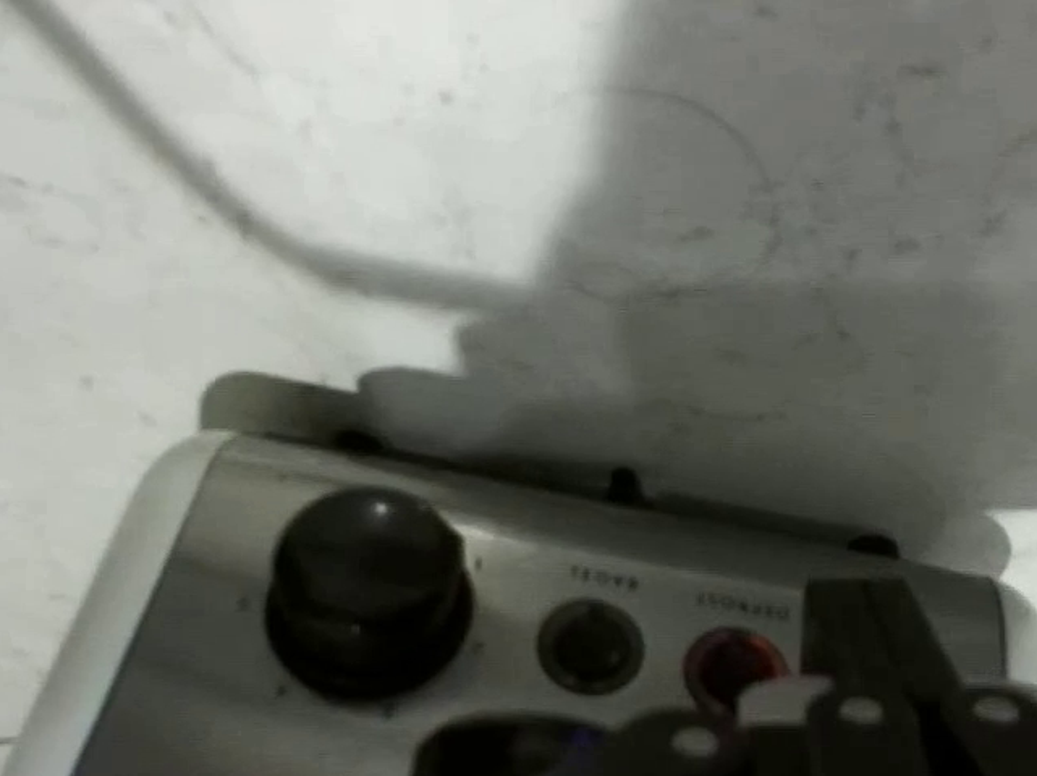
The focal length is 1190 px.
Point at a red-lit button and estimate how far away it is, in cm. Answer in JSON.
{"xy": [733, 658], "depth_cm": 19.0}
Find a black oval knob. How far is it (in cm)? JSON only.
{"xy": [366, 613], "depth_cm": 17.0}
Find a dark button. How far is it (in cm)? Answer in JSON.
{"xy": [589, 642], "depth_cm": 18.7}
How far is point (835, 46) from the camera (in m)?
0.150
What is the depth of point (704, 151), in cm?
16.6
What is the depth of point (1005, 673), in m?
0.201
